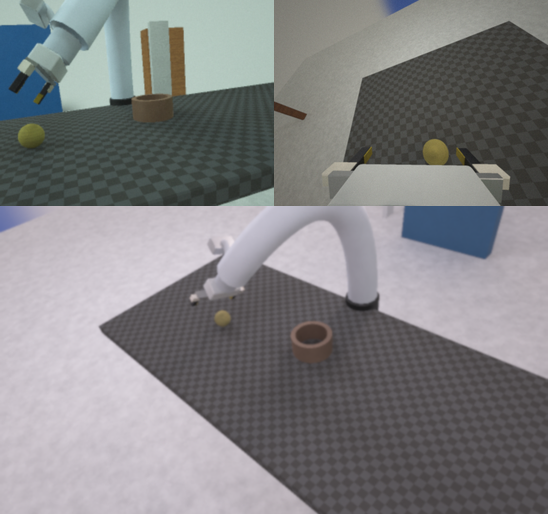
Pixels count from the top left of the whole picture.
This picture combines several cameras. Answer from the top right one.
The ball located at [435, 152] has a depth from the camera of 162 millimeters.
The surface at [366, 110] and the surface at [543, 190] differ in depth, and the closer of them is the surface at [543, 190].
The distance from the camera to the surface at [406, 141] is 231 millimeters.
